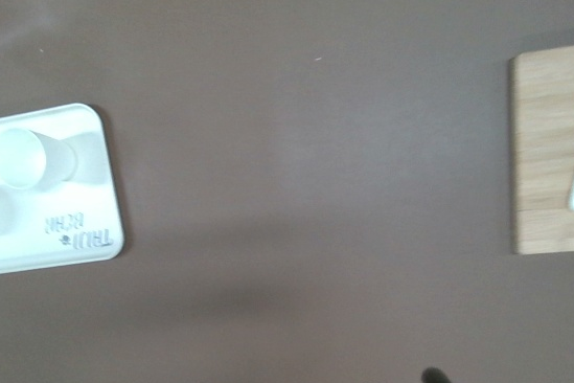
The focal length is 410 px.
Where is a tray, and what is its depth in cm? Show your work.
Position in the image: (81, 238)
Edge pixels: (5, 117), (34, 269)
Apparent span = sqrt((34 - 5)**2 + (269 - 117)**2) = 155 px
Actual span ~ 22.4 cm
Distance from the camera = focal length * actual span / apparent span = 410 * 22.4 / 155 = 59.3 cm
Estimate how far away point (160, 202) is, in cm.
56.7
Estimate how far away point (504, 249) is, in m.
0.514
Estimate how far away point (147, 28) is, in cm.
53.1
